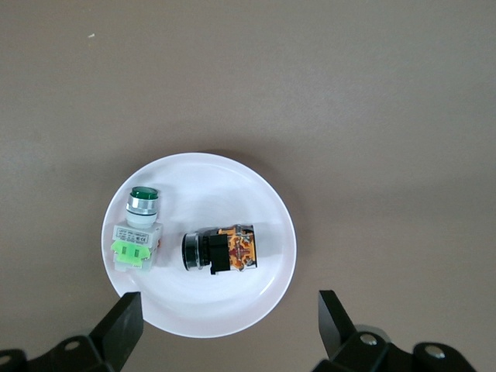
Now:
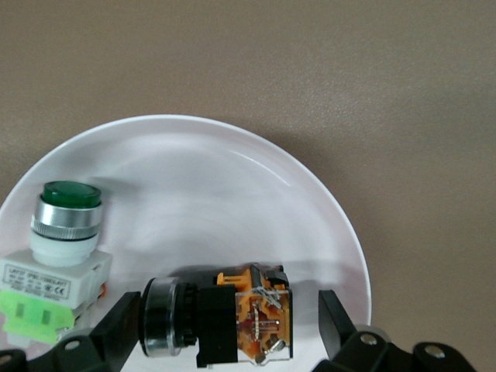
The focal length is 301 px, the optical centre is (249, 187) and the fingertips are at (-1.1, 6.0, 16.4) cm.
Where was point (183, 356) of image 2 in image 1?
[204, 269]
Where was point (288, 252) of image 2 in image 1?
[255, 217]
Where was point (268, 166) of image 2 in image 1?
[242, 174]
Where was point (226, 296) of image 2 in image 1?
[223, 238]
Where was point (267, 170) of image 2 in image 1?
[242, 176]
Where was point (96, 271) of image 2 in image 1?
[157, 231]
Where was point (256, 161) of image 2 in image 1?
[236, 172]
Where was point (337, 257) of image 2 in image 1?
[279, 221]
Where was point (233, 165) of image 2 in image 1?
[224, 174]
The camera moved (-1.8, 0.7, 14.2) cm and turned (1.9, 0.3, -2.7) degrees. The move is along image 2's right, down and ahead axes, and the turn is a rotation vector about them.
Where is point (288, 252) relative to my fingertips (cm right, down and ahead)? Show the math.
In image 1: (255, 217)
Lens distortion: small
With the camera's turn undone = (255, 217) rotated by (-1.9, -0.3, 2.7) degrees = (252, 227)
Disparity in x = 252 - 288 = -36 px
Pixels from centre = 252 - 249 = 3 px
Depth = (focal length * move right - pixels from centre * move ahead) / disparity = (301 * (-1.8) - 3 * 14.2) / (-36) = (-541.8 - 42.6) / (-36) = -584.4 / (-36) = 16.2 cm
Right of the camera = (x - centre x) * depth / focal length = (288 - 249) * 16.2 / 301 = 2.1 cm
Down from the camera = (y - centre y) * depth / focal length = (252 - 187) * 16.2 / 301 = 3.5 cm
From the fingertips = (right, down, depth) - fingertips = (2.1, 3.5, 16.2) - (-1.1, 6.0, 16.4) = (3.2, -2.5, -0.2) cm
Would the fingertips close on that exact spot? no
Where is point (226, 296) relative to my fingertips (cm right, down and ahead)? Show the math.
In image 1: (223, 238)
Lens distortion: small
With the camera's turn undone = (223, 238) rotated by (-1.9, -0.3, 2.7) degrees = (219, 247)
Disparity in y = 247 - 296 = -49 px
Pixels from centre = 247 - 187 = 60 px
Depth = (focal length * move down - pixels from centre * move ahead) / disparity = (301 * 0.7 - 60 * 14.2) / (-49) = (210.7 - 852) / (-49) = -641.3 / (-49) = 13.1 cm
Right of the camera = (x - centre x) * depth / focal length = (226 - 249) * 13.1 / 301 = -1.0 cm
Down from the camera = (y - centre y) * depth / focal length = (296 - 187) * 13.1 / 301 = 4.7 cm
From the fingertips = (right, down, depth) - fingertips = (-1.0, 4.7, 13.1) - (-1.1, 6.0, 16.4) = (0.1, -1.3, -3.3) cm
Would the fingertips close on that exact spot? maybe
